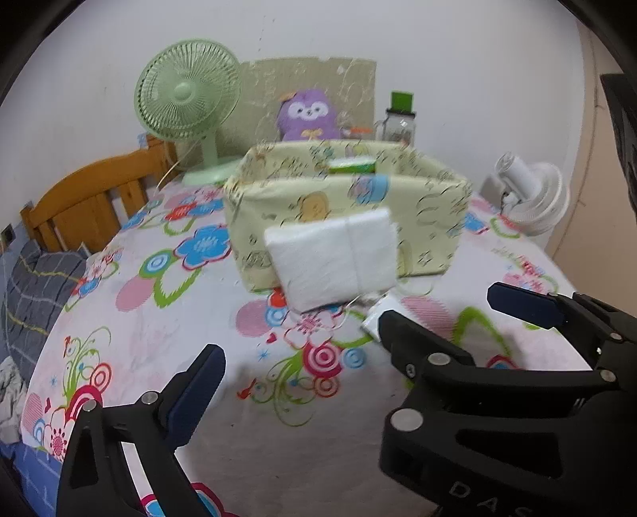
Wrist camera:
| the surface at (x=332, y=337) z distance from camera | 18 cm |
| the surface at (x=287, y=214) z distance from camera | 16 cm |
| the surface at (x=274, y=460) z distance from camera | 11 cm |
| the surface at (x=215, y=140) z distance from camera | 56 cm |
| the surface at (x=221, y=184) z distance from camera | 45 cm |
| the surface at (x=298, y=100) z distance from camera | 47 cm |
